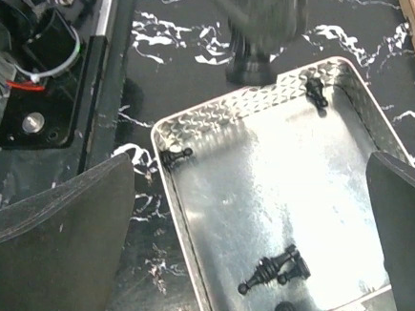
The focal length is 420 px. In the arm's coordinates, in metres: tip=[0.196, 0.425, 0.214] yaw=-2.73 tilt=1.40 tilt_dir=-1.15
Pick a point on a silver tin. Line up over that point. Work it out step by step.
Silver tin: at (181, 131)
Going straight down, the gripper lands at: (265, 256)
Error right in the image ≈ -0.068 m
Error up in the image ≈ 0.099 m
Image right, in the arm's axes = (cos(yaw), sin(yaw)) = (cos(-2.73), sin(-2.73)) = (-0.916, -0.400)
Image up, in the arm's axes = (-sin(yaw), cos(yaw)) = (0.400, -0.916)
Move = error right × image right + error up × image up = -0.068 × (-0.916, -0.400) + 0.099 × (0.400, -0.916) = (0.102, -0.063) m
Target = tip + move = (0.196, 0.425) + (0.102, -0.063) = (0.298, 0.362) m
Length of the move = √(0.102² + (-0.063)²) = 0.120 m
Lined up before the move (within 0.02 m)? 0.120 ≥ 0.02, so no
